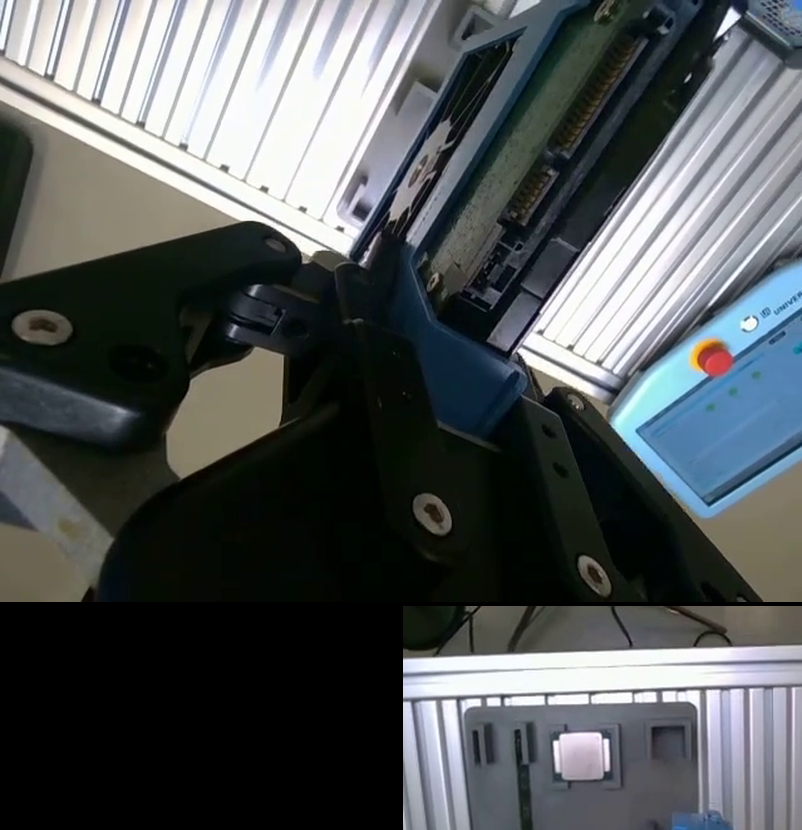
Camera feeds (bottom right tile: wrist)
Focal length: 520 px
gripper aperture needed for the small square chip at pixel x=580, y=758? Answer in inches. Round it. The small square chip at pixel x=580, y=758 is approximately 2 inches in width.
